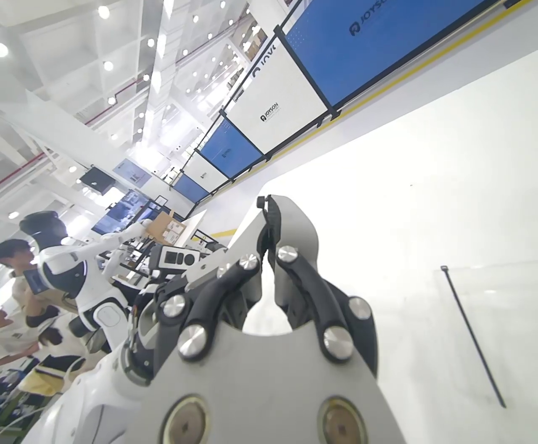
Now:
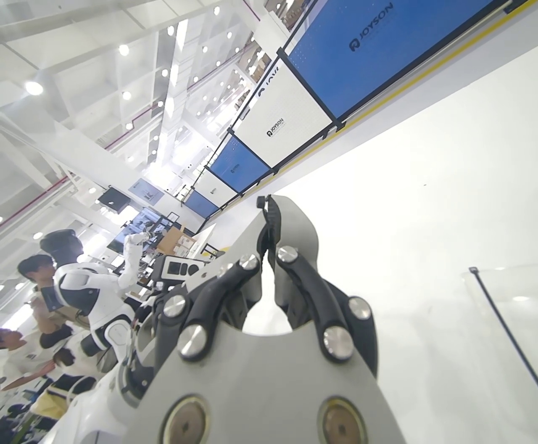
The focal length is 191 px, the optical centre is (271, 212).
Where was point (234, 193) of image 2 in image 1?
[225, 178]
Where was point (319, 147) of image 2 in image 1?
[313, 135]
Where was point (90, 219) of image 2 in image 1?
[71, 199]
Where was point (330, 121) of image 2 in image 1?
[325, 109]
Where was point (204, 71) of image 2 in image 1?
[194, 43]
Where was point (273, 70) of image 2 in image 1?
[270, 49]
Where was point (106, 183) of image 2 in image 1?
[88, 162]
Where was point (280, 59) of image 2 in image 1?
[277, 37]
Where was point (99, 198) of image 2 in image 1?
[81, 178]
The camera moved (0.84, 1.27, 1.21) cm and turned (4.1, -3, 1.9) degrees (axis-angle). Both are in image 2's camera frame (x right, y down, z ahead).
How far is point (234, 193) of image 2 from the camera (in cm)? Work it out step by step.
In image 1: (225, 178)
Lens distortion: small
Corrected for the turn = (225, 178) rotated by (-4.1, 3, -1.9) degrees = (235, 194)
Disparity in x = 235 - 234 = 1 px, too small to triangulate
Estimated depth ≈ 372.9 cm
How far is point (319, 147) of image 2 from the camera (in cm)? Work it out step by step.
In image 1: (313, 135)
Lens distortion: small
Corrected for the turn = (313, 135) rotated by (-4.1, 3, -1.9) degrees = (320, 148)
Disparity in x = 320 - 319 = 1 px, too small to triangulate
Estimated depth ≈ 236.0 cm
